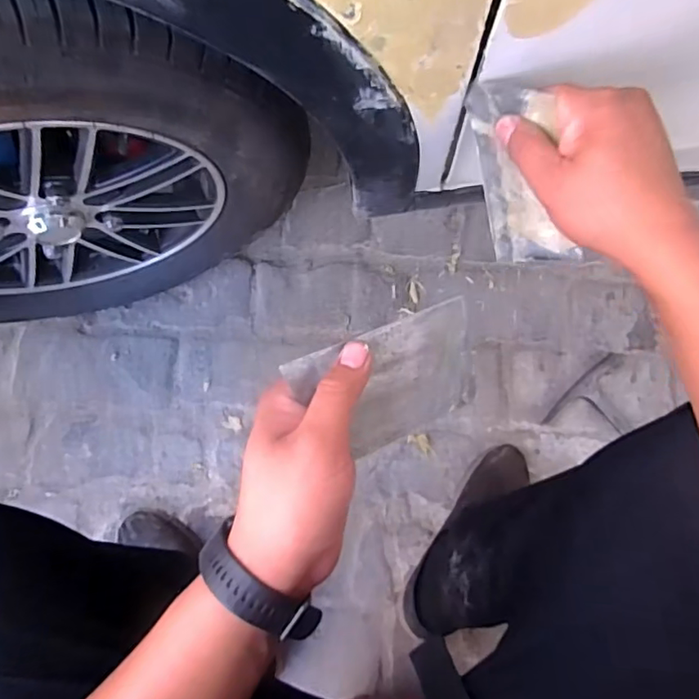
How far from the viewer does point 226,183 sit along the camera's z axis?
0.613 m

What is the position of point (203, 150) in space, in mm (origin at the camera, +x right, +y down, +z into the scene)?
(-139, -190, 530)

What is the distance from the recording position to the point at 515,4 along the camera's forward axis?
30.7 cm

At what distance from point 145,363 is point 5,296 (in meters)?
0.202

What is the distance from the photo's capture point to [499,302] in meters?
0.867

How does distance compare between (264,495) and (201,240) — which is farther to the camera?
(201,240)

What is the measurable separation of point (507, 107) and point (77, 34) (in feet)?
0.944

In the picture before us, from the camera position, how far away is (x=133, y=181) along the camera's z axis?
56.6 centimetres

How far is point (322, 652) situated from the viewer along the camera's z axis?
78.2 cm

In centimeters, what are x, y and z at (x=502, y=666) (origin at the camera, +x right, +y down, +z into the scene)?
(11.6, 24.0, 42.8)

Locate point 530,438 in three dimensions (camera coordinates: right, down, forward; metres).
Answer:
(0.272, 0.133, 0.838)

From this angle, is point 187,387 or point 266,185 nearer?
point 266,185

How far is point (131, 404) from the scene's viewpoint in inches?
32.64

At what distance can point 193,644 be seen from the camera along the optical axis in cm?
29.2

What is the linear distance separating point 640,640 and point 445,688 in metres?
0.146

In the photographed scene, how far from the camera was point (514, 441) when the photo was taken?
83.2 centimetres

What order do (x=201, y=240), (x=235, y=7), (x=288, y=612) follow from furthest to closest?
(x=201, y=240) → (x=288, y=612) → (x=235, y=7)

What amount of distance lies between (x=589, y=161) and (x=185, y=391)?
26.11 inches

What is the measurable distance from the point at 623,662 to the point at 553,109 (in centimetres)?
38.9

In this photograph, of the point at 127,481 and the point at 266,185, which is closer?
the point at 266,185

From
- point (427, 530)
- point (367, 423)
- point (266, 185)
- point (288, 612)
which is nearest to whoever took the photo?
point (288, 612)

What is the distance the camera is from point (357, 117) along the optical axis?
0.387 metres

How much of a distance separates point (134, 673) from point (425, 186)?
464 mm
